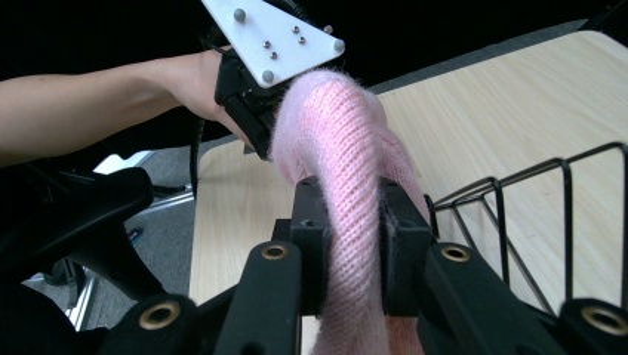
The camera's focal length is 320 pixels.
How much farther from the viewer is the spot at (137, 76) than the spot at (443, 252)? 223 millimetres
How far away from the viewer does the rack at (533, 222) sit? 312 millimetres
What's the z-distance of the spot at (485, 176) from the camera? 356 millimetres
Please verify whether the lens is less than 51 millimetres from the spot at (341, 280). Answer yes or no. No
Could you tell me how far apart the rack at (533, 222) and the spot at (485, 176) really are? 67 millimetres
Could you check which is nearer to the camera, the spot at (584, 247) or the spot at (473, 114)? The spot at (584, 247)
